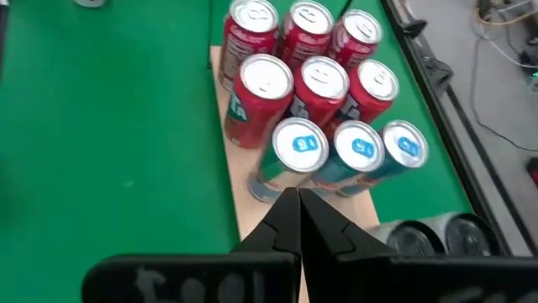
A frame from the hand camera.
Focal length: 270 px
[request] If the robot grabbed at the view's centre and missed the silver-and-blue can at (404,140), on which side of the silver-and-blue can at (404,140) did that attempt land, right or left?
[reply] left
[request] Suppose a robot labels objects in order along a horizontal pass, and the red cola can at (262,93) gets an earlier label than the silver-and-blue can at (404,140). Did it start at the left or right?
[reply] left
